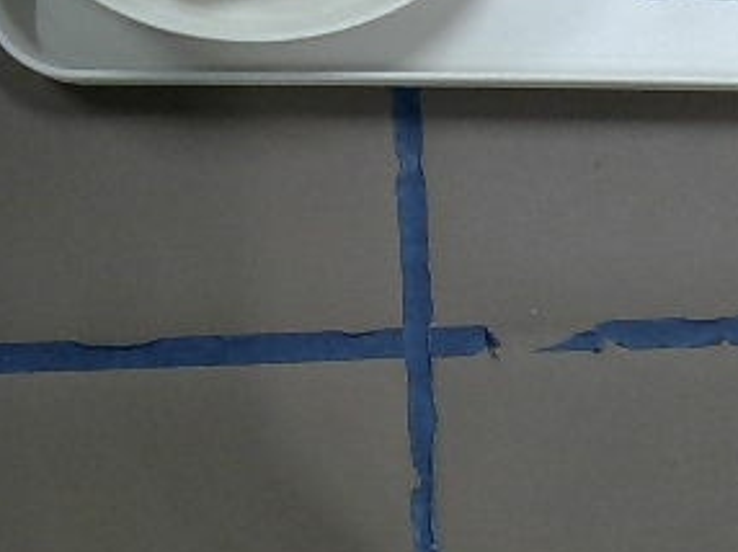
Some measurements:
the camera and pixel (331,532) less than 200 mm apart? Answer yes or no.
No
Tell me the distance from the viewpoint to pixel (323,9). Answer in mm.
405
How much distance separates the camera from pixel (576,496) (mm)?
380
Depth to pixel (259,354), please. Answer in mm.
391
